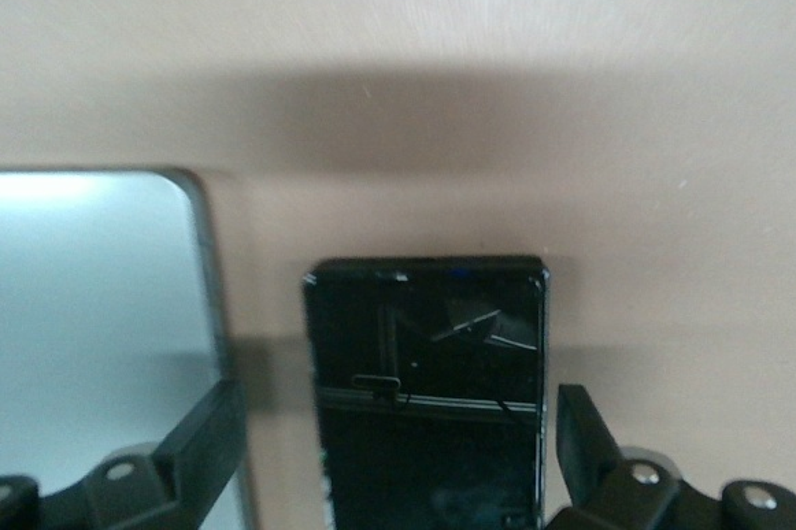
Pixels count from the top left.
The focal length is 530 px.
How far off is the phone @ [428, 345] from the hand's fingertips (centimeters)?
2.6
